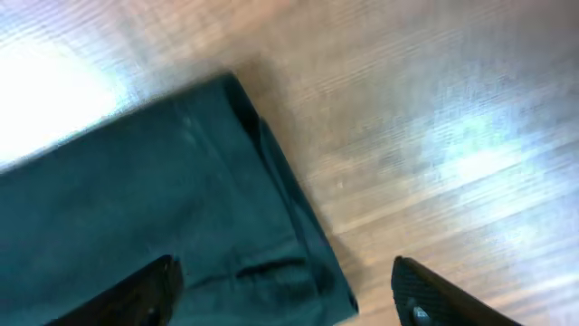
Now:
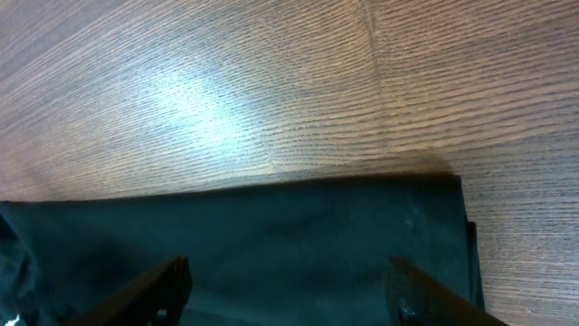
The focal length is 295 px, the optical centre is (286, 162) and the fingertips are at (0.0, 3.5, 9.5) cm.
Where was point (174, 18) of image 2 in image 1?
out of view
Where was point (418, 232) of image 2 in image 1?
[203, 145]
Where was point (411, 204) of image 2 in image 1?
[181, 116]
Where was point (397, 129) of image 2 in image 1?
[149, 34]
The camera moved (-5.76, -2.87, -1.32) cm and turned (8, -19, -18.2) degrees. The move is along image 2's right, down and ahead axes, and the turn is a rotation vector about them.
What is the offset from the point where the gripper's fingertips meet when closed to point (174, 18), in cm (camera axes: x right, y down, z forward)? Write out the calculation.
In image 1: out of view, so can't triangulate
Depth ≈ 20.4 cm
Right of the camera ≈ -7.9 cm
Down from the camera ≈ -10.0 cm
From the fingertips = (right, down, depth) − fingertips = (-7.9, -10.0, 20.4) − (0.0, 3.5, 9.5) = (-7.9, -13.5, 10.9) cm
Between the fingers? no
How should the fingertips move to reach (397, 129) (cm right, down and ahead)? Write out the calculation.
In image 1: (149, 34)
Lens distortion: small
Without the rotation = (149, 34) rotated by (-8, 19, 18.2) degrees = (292, 70)
Disparity in x = 292 − 397 = -105 px
Pixels from centre = 292 − 286 = 6 px
Depth = (focal length × move right − pixels from centre × move ahead) / disparity = (295 × (-5.76) − 6 × (-1.32)) / (-105) = (-1699.2 − (-7.92)) / (-105) = -1691.28 / (-105) = 16.1 cm
Right of the camera = (x − centre x) × depth / focal length = (397 − 286) × 16.1 / 295 = 6.1 cm
Down from the camera = (y − centre y) × depth / focal length = (129 − 162) × 16.1 / 295 = -1.8 cm
From the fingertips = (right, down, depth) − fingertips = (6.1, -1.8, 16.1) − (0.0, 3.5, 9.5) = (6.1, -5.3, 6.6) cm
Between the fingers? no
